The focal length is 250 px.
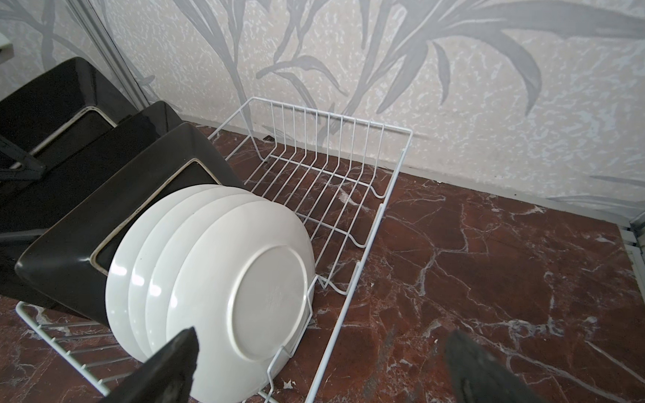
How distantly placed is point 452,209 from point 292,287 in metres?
0.325

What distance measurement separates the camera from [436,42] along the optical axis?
0.385 meters

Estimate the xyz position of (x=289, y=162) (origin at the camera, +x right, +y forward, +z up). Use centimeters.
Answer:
(-7.5, 55.8, 8.1)

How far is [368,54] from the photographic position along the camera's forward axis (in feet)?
1.427

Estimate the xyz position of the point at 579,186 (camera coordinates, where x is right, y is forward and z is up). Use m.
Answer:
(0.450, 0.446, 0.025)

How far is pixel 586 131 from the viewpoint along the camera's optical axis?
38.9 cm

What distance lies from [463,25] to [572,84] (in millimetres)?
171

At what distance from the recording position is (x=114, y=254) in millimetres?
230

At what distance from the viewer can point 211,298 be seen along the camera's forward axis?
0.701ft

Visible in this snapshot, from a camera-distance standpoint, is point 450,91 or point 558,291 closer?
point 558,291

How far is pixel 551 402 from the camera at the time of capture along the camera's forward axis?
0.288 metres

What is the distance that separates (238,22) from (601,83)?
23.29 inches

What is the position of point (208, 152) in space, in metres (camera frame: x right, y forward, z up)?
(-0.141, 0.306, 0.057)

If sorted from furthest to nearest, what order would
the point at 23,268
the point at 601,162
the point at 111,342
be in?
the point at 601,162, the point at 111,342, the point at 23,268

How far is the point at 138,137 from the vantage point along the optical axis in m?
0.292

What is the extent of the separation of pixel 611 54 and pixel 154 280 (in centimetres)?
57.6

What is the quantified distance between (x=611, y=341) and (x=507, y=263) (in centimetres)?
12.7

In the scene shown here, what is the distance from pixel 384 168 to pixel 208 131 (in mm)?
466

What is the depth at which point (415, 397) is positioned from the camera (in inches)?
11.65

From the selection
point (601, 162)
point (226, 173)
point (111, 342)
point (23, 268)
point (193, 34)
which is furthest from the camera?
point (193, 34)

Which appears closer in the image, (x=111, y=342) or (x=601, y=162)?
(x=111, y=342)

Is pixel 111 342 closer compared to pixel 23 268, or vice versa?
pixel 23 268

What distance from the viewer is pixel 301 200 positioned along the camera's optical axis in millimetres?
481
